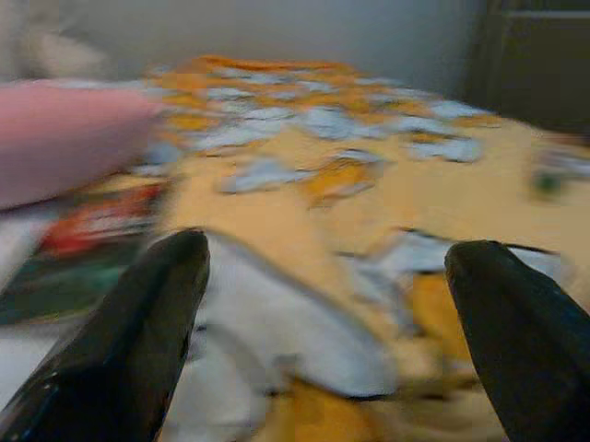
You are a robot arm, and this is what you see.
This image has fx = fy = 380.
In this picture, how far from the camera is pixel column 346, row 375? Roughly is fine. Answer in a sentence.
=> The distance from the camera to pixel column 346, row 375 comes out to 29 cm.
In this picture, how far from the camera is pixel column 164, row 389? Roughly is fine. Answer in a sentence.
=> The distance from the camera to pixel column 164, row 389 comes out to 7 cm.
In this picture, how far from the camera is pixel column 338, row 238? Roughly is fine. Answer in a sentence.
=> The distance from the camera to pixel column 338, row 238 comes out to 39 cm.
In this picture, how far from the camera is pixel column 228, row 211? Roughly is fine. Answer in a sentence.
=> The distance from the camera to pixel column 228, row 211 comes out to 38 cm.
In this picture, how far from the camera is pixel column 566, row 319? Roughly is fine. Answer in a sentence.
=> The distance from the camera to pixel column 566, row 319 comes out to 6 cm.
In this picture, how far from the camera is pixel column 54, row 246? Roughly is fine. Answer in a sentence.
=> The distance from the camera to pixel column 54, row 246 comes out to 39 cm.
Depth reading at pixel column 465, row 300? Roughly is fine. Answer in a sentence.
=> Pixel column 465, row 300 appears at a camera distance of 9 cm.
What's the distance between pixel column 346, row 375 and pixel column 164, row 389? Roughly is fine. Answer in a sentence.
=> The distance of pixel column 346, row 375 from pixel column 164, row 389 is about 24 cm.
